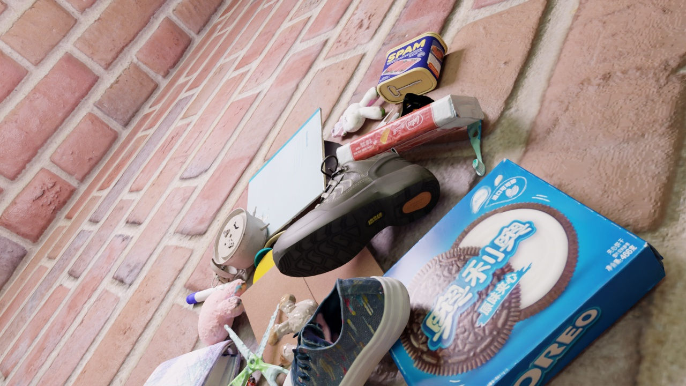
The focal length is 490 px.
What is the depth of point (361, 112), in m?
0.903
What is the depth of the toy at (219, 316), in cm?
79.3
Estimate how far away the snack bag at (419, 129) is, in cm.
72.6
